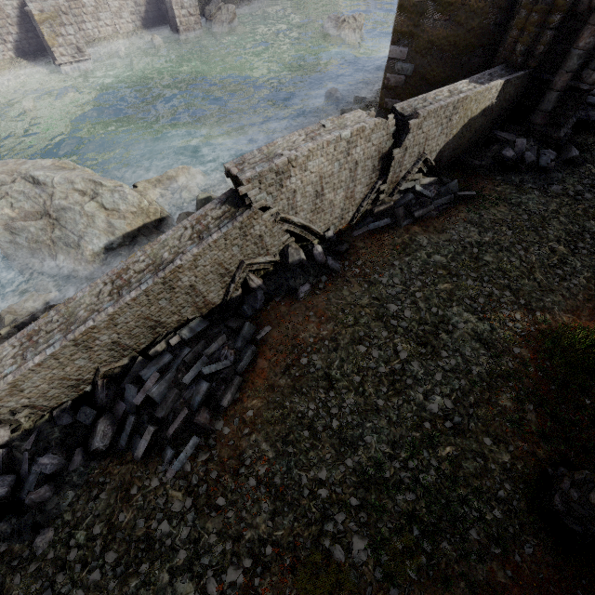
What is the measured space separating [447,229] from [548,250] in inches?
104

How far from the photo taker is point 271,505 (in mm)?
5344

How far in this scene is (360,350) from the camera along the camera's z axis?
269 inches

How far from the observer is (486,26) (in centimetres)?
996

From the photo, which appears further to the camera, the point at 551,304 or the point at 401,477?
the point at 551,304

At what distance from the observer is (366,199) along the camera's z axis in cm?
877

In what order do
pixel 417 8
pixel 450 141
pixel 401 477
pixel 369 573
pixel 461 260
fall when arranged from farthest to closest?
pixel 417 8 → pixel 450 141 → pixel 461 260 → pixel 401 477 → pixel 369 573

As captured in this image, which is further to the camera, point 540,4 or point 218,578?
point 540,4

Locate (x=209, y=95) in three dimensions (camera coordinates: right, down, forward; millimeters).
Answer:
(-6363, -14645, 21547)

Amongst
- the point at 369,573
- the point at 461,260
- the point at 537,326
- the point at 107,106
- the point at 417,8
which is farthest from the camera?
the point at 107,106

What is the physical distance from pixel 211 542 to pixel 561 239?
1112cm

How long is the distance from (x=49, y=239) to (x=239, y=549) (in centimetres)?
1215

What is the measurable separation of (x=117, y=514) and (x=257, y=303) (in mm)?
5059

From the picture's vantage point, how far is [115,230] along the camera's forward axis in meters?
10.9

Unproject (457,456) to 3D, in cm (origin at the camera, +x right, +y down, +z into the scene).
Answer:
(303, 299, 562)

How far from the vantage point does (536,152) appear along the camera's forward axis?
9.98 meters

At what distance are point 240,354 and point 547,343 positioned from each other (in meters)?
6.79

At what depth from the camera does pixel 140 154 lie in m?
17.9

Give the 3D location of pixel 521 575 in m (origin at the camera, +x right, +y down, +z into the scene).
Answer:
(3.53, 4.38, 4.70)

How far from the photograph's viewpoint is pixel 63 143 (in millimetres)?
18469

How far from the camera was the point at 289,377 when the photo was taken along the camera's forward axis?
6.63 metres

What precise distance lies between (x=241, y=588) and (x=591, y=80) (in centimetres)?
1519

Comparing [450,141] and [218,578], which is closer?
[218,578]
